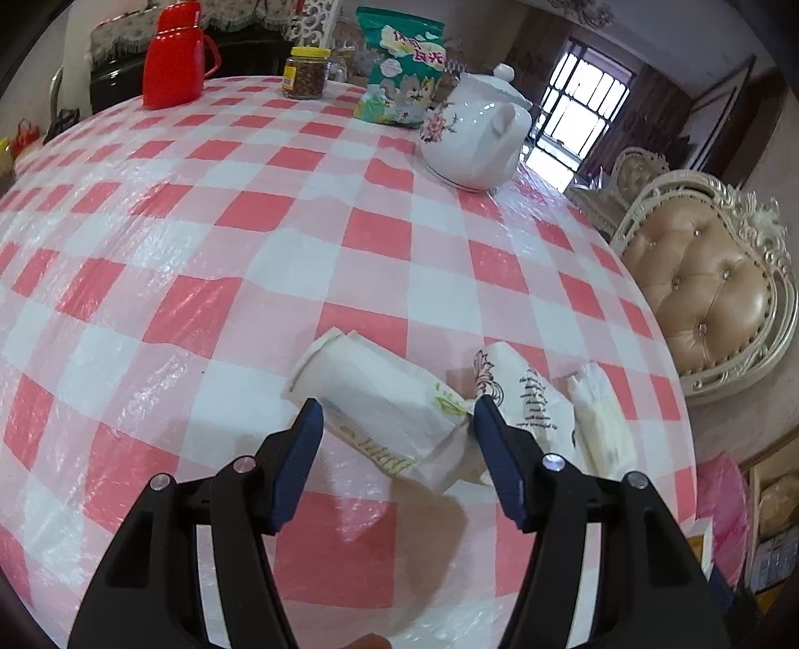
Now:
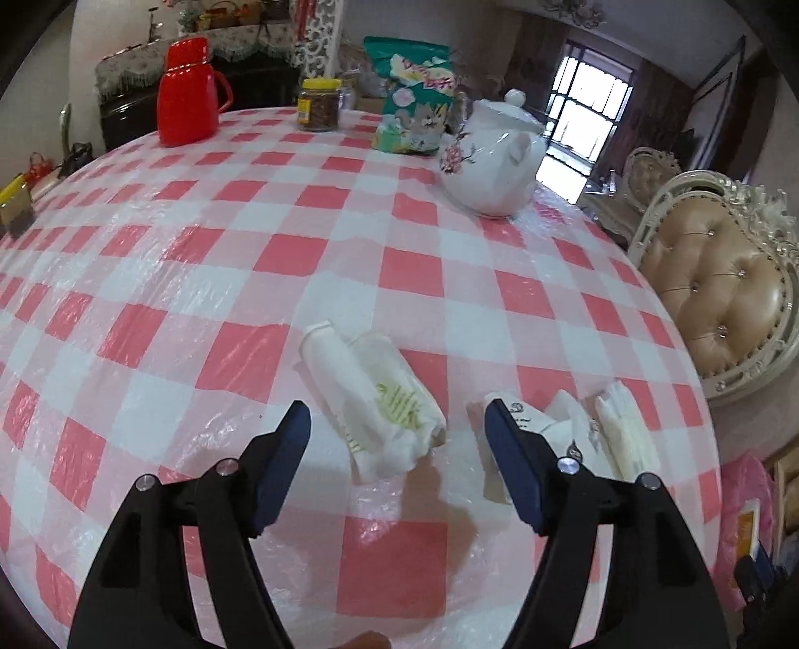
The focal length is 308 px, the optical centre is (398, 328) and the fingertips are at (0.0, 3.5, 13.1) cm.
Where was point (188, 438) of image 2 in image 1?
[129, 393]
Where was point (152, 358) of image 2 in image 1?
[105, 311]
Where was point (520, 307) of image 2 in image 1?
[491, 279]
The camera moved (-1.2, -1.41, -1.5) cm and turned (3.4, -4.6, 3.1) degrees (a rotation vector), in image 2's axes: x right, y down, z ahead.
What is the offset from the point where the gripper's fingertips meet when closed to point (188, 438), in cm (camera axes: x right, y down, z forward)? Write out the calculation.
In image 1: (129, 393)
Lens distortion: too large to triangulate
Depth ≈ 14.3 cm
Right of the camera ≈ -12.5 cm
Down from the camera ≈ 6.6 cm
Offset = (right, down, depth) − fingertips = (-12.5, 6.6, 14.3) − (0.0, 3.5, 13.1) = (-12.5, 3.1, 1.2) cm
Between the fingers? no
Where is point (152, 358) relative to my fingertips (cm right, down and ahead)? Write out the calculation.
In image 1: (105, 311)
Lens distortion: too large to triangulate
Depth ≈ 16.8 cm
Right of the camera ≈ -17.7 cm
Down from the camera ≈ 2.2 cm
Offset = (right, down, depth) − fingertips = (-17.7, 2.2, 16.8) − (0.0, 3.5, 13.1) = (-17.7, -1.3, 3.7) cm
Between the fingers? no
